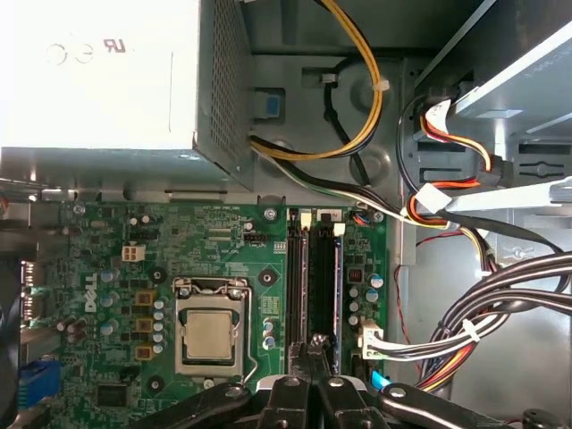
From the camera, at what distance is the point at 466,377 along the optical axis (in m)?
0.26

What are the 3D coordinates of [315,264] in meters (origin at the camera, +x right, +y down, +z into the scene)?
(0.020, 0.029, 0.233)

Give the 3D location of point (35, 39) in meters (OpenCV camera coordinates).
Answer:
(-0.072, -0.052, 0.101)

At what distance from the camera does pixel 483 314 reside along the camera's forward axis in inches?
7.29

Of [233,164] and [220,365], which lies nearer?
[233,164]

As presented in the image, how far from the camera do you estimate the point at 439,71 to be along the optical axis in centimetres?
20.4

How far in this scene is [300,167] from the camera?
0.25m

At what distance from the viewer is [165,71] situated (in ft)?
0.33

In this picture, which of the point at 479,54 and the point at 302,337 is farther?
the point at 302,337

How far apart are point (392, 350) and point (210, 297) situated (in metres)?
0.12

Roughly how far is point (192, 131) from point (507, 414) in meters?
0.30

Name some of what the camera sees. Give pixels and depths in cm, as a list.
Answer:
- ram (339, 288): 21.9 cm
- power supply (99, 75): 10.1 cm
- processor socket (212, 333): 23.6 cm

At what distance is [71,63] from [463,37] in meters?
0.17

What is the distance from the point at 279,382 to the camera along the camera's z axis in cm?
10.6

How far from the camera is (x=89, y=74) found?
10.1 cm

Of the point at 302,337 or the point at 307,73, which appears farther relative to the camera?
the point at 307,73

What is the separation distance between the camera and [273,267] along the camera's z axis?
242 mm

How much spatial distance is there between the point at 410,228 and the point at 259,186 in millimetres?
110
